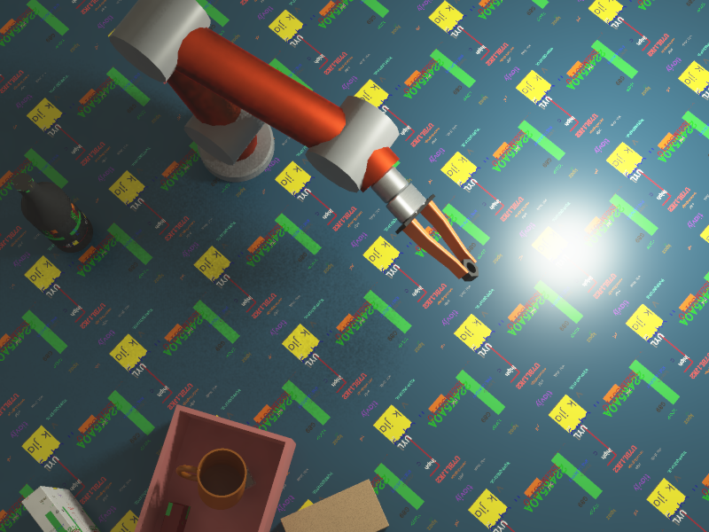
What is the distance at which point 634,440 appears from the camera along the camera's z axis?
1889 millimetres

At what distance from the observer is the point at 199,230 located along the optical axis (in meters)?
1.984

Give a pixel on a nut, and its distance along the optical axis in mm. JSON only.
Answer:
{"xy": [471, 269], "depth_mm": 1783}

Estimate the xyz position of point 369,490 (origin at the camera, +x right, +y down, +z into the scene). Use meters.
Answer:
(0.025, 0.377, 1.807)

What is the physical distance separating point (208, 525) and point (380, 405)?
1.186ft

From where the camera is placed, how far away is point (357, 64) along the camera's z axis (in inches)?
81.06

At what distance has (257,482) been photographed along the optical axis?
1873 mm

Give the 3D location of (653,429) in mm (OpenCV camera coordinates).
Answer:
(525, 287, 1893)

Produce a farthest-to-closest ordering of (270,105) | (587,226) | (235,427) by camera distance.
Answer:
1. (587,226)
2. (235,427)
3. (270,105)

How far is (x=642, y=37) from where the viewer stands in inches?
81.40

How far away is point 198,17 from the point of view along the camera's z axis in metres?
1.644

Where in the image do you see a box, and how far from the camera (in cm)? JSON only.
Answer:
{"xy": [340, 512], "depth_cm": 179.9}

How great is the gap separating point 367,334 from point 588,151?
21.24 inches

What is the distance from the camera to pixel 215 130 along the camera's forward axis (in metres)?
1.829

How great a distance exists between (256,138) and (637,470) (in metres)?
0.899

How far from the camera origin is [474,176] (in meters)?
2.005

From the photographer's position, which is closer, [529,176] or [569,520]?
[569,520]

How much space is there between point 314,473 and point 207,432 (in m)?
0.201

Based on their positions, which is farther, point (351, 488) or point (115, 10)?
point (115, 10)
